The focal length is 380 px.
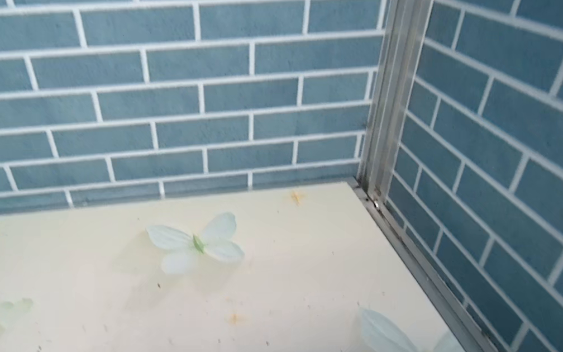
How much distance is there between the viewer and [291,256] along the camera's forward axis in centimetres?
41.2

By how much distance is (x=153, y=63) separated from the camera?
43.0cm

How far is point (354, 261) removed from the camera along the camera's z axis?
1.368ft

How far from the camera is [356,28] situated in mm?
482

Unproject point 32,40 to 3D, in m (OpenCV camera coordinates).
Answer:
(-0.272, -0.138, 0.380)

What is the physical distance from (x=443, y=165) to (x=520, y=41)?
14.4cm

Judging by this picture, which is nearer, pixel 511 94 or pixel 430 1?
pixel 511 94

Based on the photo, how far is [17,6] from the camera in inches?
14.27

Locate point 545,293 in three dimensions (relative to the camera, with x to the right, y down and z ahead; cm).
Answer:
(21.7, 9.2, 34.9)

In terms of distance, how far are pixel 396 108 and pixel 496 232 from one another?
189 mm

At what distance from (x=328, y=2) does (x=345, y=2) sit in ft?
0.067

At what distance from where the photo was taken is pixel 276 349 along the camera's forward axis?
1.043 feet

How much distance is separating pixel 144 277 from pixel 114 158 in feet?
0.582

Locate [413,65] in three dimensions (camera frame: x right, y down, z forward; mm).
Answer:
(155, -123, 491)

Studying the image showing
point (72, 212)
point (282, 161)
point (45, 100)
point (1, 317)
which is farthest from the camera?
point (282, 161)

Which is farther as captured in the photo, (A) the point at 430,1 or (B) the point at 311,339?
(A) the point at 430,1

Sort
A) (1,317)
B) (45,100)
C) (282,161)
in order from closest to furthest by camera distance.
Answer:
(1,317), (45,100), (282,161)

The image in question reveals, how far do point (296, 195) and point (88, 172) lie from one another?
27.9cm

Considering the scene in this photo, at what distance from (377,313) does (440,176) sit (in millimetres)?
184

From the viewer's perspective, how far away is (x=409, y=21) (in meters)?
0.468

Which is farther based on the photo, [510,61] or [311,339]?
[510,61]

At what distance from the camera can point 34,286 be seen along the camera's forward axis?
34.0 centimetres

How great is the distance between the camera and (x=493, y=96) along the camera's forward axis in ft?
1.280
